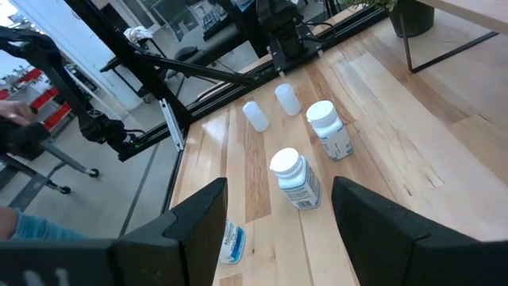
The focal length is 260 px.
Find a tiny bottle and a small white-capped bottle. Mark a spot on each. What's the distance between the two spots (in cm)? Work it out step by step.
Tiny bottle: at (298, 182), depth ≈ 32.8 cm
Small white-capped bottle: at (284, 91), depth ≈ 50.5 cm
Gap across the image ≈ 15.2 cm
Depth gap = 50.5 - 32.8 = 17.7 cm
Straight-line distance = √(gap across the image² + depth gap²) = √(15.2² + 17.7²) = 23.3 cm
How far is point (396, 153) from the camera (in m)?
0.352
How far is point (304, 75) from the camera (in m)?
0.631
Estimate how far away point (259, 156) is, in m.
0.505
